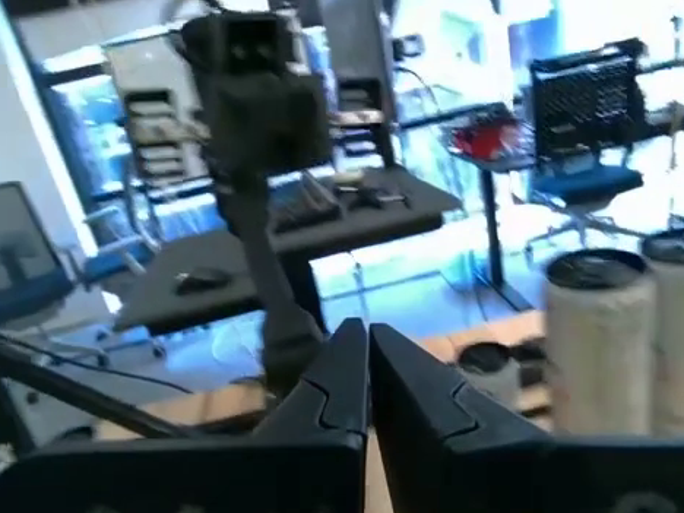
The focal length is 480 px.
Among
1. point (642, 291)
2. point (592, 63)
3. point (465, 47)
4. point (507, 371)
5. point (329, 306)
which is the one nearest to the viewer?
point (642, 291)

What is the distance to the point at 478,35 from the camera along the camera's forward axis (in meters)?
3.252

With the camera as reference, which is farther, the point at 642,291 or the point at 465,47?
the point at 465,47

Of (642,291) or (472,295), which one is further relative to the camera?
(472,295)

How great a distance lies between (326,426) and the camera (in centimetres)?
6.1

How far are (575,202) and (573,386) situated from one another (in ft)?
8.310

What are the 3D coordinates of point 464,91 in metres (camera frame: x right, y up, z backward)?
(0.862, 1.171, -3.376)

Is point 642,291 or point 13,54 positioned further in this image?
point 13,54

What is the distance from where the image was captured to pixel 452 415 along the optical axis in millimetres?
64

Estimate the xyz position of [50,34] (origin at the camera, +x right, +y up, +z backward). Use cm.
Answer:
(-193.8, 147.3, -307.6)

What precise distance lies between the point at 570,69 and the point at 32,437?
2.229m

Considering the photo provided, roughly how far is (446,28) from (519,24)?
0.489m

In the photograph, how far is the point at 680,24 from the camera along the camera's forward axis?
308.7 centimetres

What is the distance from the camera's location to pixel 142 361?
9.039 feet

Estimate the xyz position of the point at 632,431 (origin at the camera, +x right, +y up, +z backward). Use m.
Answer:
(0.171, -0.104, -0.281)

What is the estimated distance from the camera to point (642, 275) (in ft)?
0.831

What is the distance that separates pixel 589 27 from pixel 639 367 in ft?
11.955

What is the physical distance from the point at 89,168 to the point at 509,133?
9.352ft

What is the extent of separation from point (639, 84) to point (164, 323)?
2190mm

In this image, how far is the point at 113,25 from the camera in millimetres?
3123

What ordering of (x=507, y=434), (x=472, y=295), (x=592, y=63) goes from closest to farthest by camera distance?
1. (x=507, y=434)
2. (x=592, y=63)
3. (x=472, y=295)

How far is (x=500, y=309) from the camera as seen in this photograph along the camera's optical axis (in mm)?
2502

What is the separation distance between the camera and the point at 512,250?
10.366 ft
